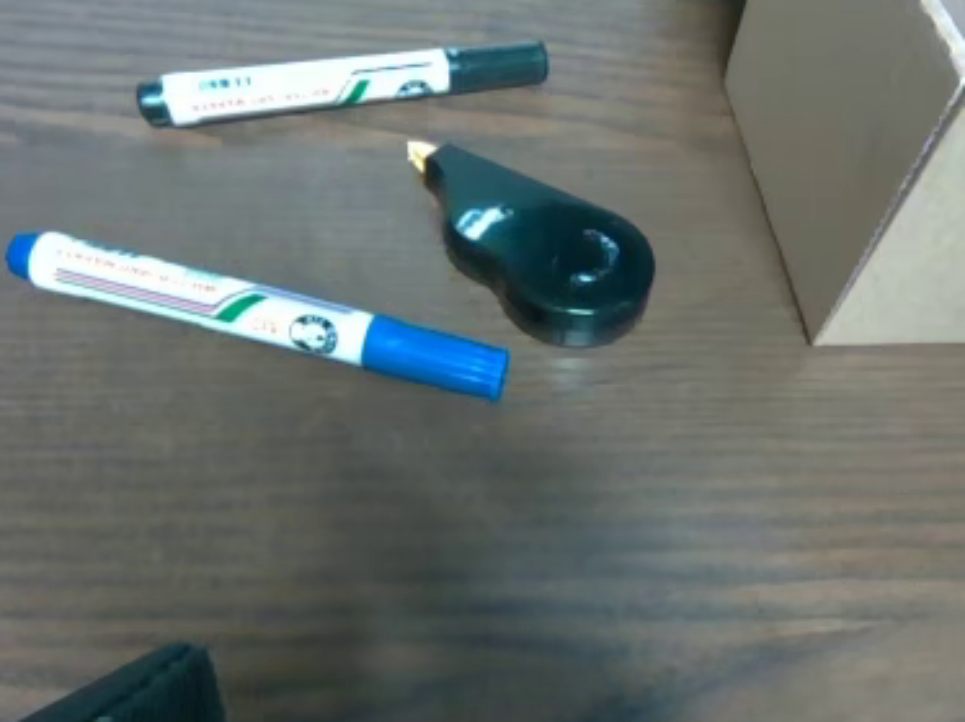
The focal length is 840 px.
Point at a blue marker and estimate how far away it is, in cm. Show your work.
Position in the image: (73, 266)
Edges: (8, 250), (504, 374)
Span in pixels = sqrt((504 - 8)^2 + (374 - 250)^2) = 511 px
Actual span: about 13.9 cm
Distance from the camera = focal length * actual span / span in pixels = 840 * 13.9 / 511 = 22.8 cm
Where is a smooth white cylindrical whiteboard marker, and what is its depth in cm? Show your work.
Position in the image: (189, 99)
Edges: (137, 103), (548, 65)
Span in pixels = sqrt((548 - 137)^2 + (103 - 65)^2) = 413 px
Actual span: about 14.0 cm
Distance from the camera = focal length * actual span / span in pixels = 840 * 14.0 / 413 = 28.5 cm
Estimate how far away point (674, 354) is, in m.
0.26
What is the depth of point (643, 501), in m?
0.23
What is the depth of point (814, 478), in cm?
24.0
